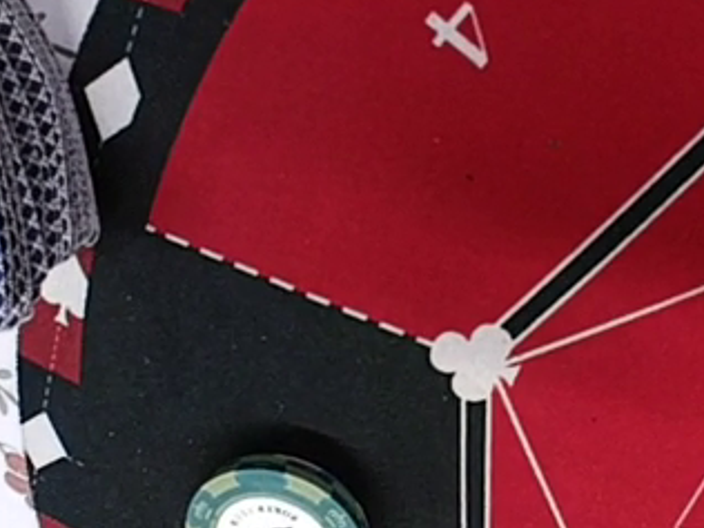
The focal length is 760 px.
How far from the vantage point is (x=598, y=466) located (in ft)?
0.481

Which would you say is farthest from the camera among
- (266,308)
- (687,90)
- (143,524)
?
(143,524)

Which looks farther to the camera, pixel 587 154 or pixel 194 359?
pixel 194 359

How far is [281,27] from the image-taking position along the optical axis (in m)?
0.134

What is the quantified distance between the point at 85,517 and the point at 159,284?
68 mm

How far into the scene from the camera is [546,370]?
0.143 m

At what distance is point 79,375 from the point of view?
16.3 cm

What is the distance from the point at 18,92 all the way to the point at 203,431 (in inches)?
3.14

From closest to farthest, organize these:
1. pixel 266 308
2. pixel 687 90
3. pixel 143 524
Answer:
pixel 687 90
pixel 266 308
pixel 143 524

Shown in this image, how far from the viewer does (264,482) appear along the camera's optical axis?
150mm

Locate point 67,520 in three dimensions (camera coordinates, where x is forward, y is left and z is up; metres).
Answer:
(0.176, 0.073, -0.064)

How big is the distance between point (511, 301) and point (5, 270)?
9.2 centimetres

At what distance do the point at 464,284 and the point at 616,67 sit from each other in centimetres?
4.9

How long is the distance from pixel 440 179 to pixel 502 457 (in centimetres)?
5.8

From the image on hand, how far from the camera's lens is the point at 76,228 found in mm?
138

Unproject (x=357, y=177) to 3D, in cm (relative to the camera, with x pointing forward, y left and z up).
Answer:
(13.9, -0.1, 1.6)

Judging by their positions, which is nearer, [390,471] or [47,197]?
[47,197]

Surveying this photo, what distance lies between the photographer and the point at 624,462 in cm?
14.5

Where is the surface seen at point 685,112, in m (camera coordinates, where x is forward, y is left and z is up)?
(0.125, -0.059, 0.027)

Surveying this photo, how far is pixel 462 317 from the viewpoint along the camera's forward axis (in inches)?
5.63

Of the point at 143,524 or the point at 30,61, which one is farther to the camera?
the point at 143,524

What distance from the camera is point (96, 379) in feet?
0.532

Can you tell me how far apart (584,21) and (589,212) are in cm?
3.5
